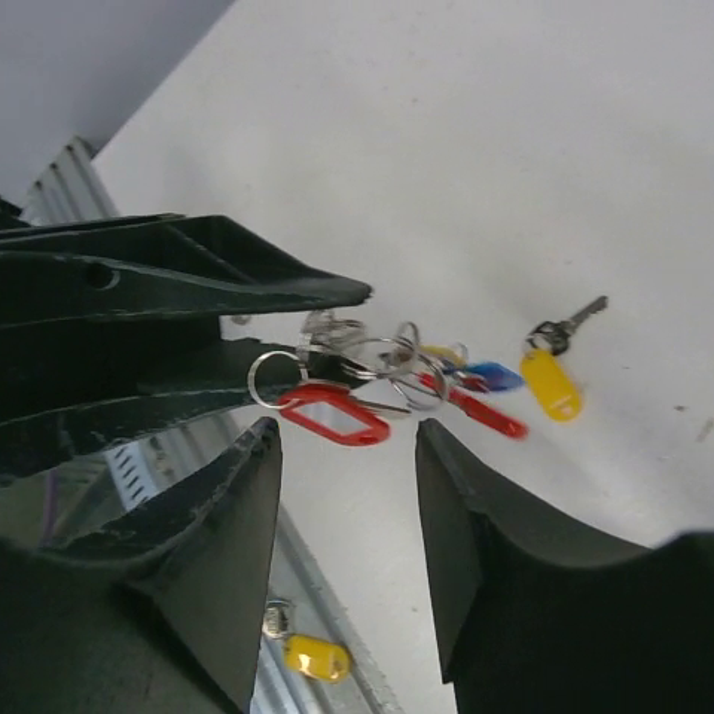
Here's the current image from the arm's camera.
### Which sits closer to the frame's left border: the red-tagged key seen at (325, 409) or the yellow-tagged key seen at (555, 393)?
the red-tagged key

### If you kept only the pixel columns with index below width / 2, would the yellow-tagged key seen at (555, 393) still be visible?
no

